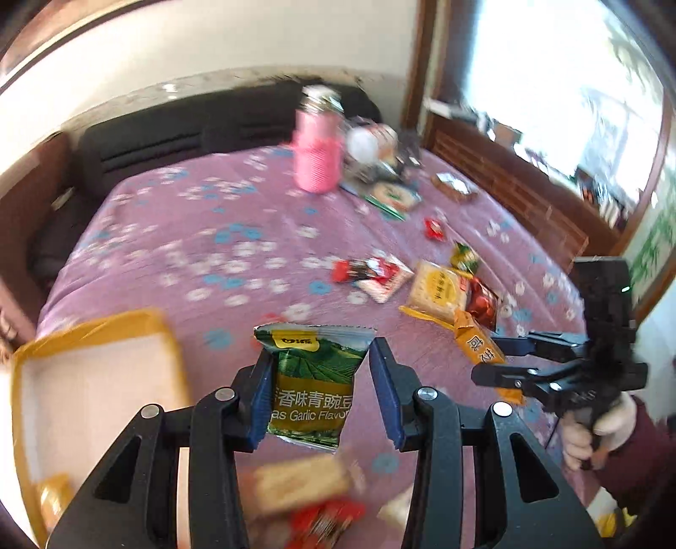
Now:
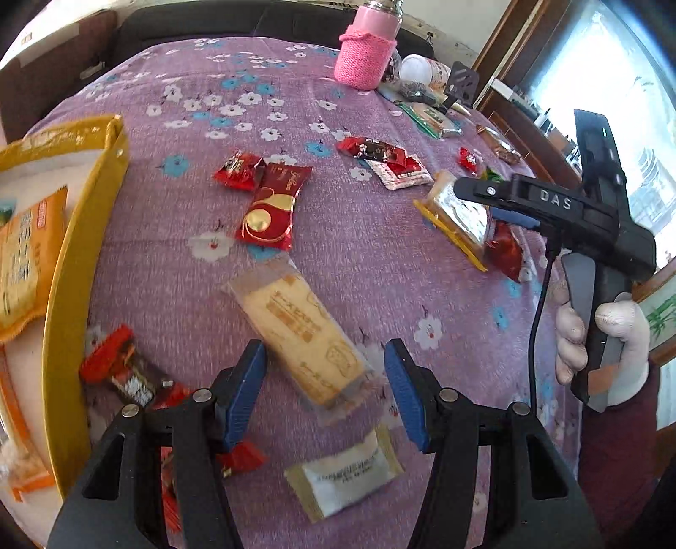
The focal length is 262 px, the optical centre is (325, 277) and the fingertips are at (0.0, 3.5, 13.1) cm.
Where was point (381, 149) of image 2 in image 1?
[366, 269]
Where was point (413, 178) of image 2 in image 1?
[397, 281]
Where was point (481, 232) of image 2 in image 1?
[459, 305]
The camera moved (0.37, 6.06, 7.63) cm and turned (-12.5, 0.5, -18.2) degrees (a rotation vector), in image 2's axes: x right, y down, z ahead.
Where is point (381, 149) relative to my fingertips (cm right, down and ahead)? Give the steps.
Match in image 1: (366, 269)
Lens distortion: too large to triangulate
Depth ≈ 22.0 cm
Right of the camera ≈ 5.3 cm
Down from the camera ≈ -12.0 cm
From the fingertips = (right, down, depth) - fingertips = (5.3, -12.0, 22.0) - (0.0, 3.5, 13.1) = (5.3, -15.5, 8.9) cm
Between the fingers? no
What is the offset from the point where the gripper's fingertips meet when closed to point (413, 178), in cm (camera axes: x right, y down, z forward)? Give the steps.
Match in image 1: (397, 281)
Lens distortion: too large to triangulate
Depth ≈ 22.6 cm
Right of the camera ≈ 8.4 cm
Down from the camera ≈ -9.4 cm
From the fingertips = (right, down, depth) - fingertips = (8.4, -9.4, 22.6) - (0.0, 3.5, 13.1) = (8.4, -12.9, 9.5) cm
Between the fingers? no
